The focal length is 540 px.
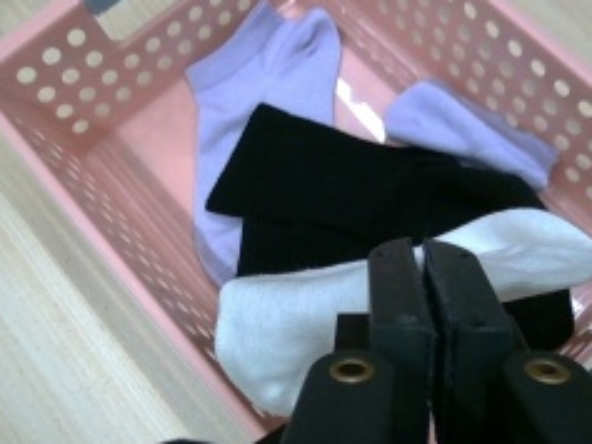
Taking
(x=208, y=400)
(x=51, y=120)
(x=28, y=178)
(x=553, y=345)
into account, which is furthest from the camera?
(x=28, y=178)

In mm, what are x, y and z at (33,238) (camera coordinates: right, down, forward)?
(-148, 10, 332)

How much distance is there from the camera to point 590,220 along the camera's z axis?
28.4 cm

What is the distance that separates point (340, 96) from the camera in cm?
33.4

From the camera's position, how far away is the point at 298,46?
0.34 meters

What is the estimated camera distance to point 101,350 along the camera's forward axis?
304 mm

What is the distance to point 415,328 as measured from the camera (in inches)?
2.99

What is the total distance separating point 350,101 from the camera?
0.33 metres

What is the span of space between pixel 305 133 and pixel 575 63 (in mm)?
147

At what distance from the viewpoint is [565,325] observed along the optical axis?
0.850 feet

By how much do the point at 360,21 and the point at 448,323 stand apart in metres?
0.30

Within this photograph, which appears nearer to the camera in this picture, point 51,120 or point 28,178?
point 51,120

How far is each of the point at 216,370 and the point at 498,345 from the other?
0.16 meters

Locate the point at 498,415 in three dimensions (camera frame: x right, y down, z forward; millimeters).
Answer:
(29, 27, 72)

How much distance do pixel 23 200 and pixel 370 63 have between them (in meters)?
0.22

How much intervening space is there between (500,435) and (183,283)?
24.1 centimetres

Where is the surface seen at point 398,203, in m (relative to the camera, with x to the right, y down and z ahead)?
(0.053, -0.010, 0.275)

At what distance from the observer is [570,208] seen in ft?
0.95

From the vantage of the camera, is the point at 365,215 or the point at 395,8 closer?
the point at 365,215

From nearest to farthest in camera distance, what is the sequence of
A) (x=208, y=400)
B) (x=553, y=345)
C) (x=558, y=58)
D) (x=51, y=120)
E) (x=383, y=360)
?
(x=383, y=360), (x=558, y=58), (x=553, y=345), (x=208, y=400), (x=51, y=120)

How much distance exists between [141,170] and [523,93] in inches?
8.63

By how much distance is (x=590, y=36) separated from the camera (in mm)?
326

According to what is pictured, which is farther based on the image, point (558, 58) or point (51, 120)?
point (51, 120)
